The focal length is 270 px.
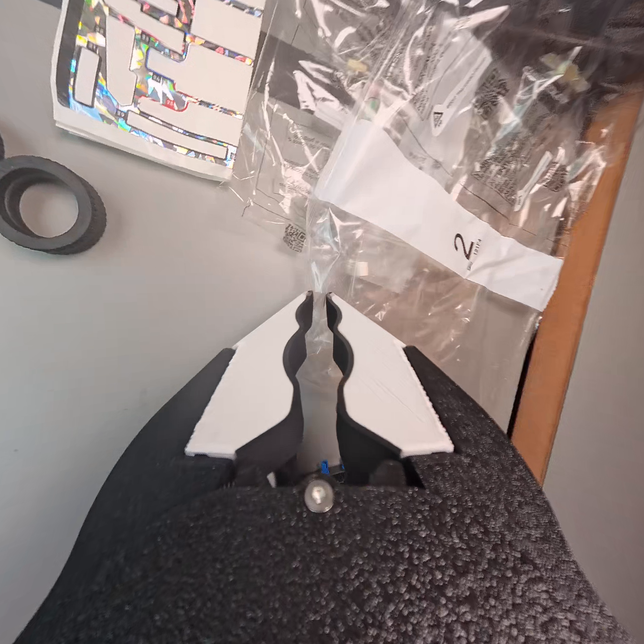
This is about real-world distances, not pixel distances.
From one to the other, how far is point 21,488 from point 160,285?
5.21 inches

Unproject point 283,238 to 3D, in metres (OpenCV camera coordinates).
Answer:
(-0.024, -0.053, 0.172)

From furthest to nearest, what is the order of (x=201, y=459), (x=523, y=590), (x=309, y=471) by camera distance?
1. (x=309, y=471)
2. (x=201, y=459)
3. (x=523, y=590)

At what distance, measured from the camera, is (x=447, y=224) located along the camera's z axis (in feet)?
0.603

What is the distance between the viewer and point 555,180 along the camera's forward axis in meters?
0.211

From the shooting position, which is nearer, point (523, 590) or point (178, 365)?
point (523, 590)

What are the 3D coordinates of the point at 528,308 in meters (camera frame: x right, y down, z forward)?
(0.178, -0.011, 0.233)

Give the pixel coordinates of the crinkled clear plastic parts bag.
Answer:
(400, 195)

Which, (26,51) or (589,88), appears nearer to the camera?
(26,51)

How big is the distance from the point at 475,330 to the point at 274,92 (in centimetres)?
21.6

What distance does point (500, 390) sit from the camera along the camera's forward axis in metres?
0.234

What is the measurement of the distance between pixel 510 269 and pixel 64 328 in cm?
29.3

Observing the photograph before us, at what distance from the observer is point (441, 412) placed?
73 mm

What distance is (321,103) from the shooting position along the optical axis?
160 millimetres

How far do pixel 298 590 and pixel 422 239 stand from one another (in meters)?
0.182

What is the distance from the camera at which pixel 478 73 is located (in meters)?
0.176

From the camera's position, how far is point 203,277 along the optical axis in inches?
6.37

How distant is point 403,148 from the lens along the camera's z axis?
16.5cm
